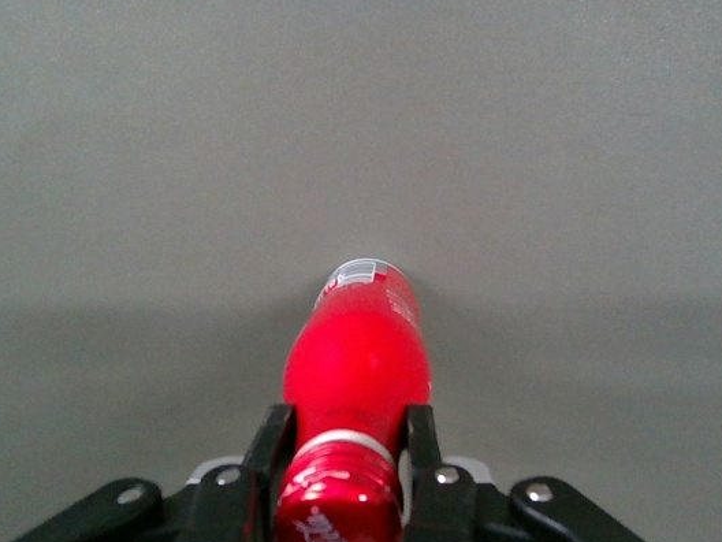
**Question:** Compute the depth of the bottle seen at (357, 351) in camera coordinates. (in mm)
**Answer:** I'd say 168mm.

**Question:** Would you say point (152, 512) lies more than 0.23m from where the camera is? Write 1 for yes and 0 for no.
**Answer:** 0

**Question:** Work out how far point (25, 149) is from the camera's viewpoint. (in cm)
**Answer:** That's 27cm.

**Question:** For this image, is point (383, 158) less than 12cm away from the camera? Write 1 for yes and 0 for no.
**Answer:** 0

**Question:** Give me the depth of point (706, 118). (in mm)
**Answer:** Estimated at 267mm.

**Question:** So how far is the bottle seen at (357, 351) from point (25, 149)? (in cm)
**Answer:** About 22cm, straight-line.

